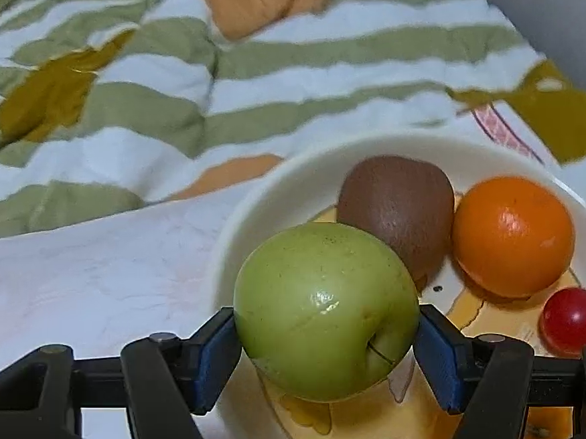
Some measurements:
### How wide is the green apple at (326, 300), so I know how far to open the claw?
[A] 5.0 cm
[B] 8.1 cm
A

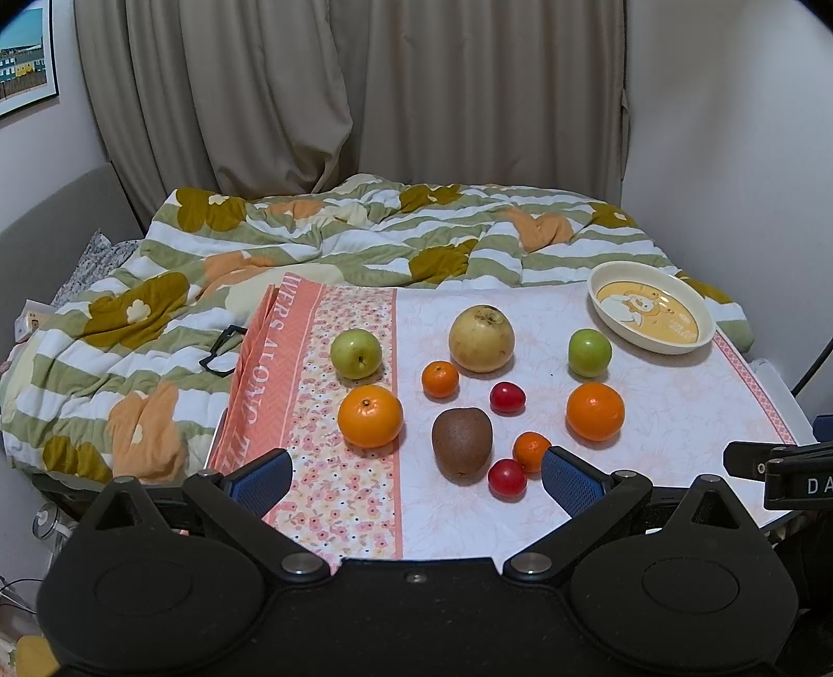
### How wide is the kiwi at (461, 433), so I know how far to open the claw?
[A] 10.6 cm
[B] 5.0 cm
B

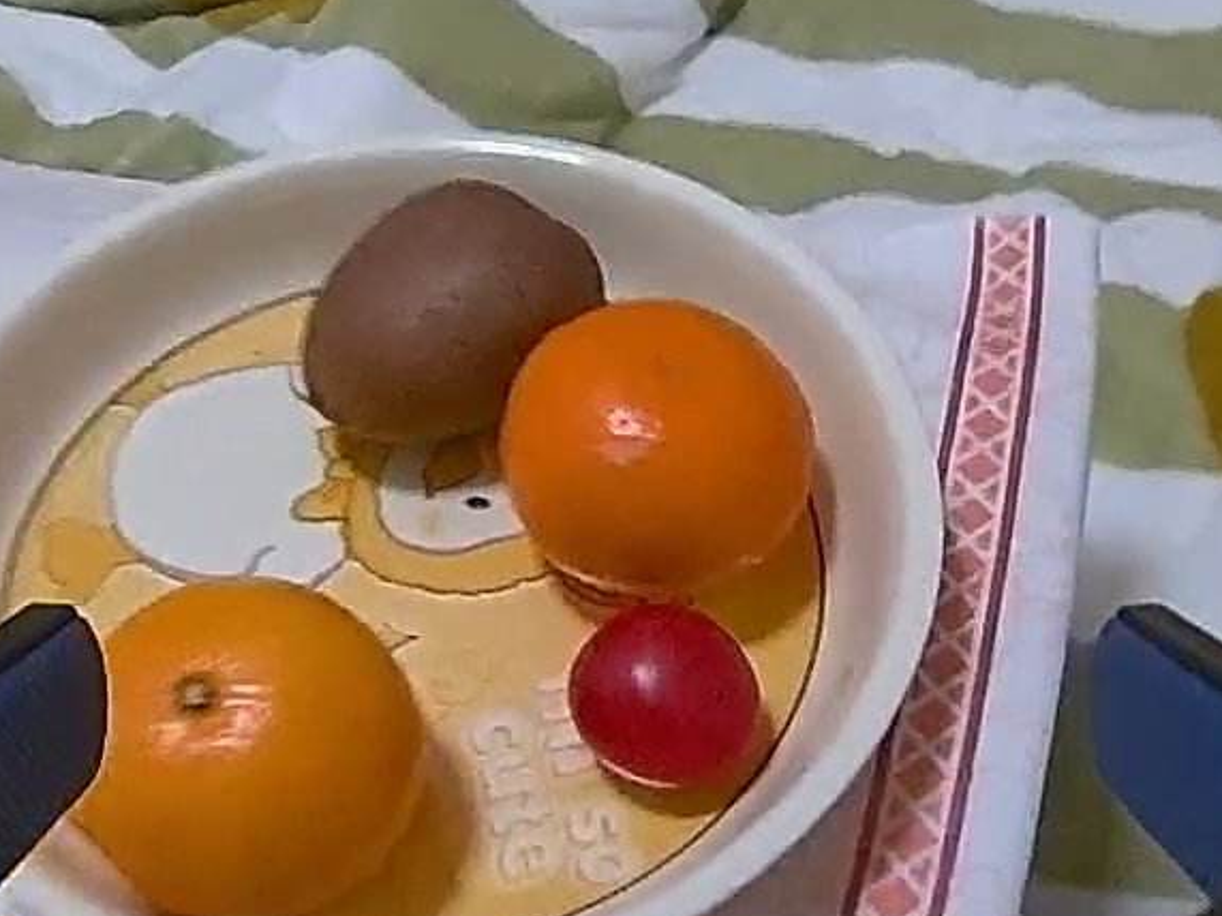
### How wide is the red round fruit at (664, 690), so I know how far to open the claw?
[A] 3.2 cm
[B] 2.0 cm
A

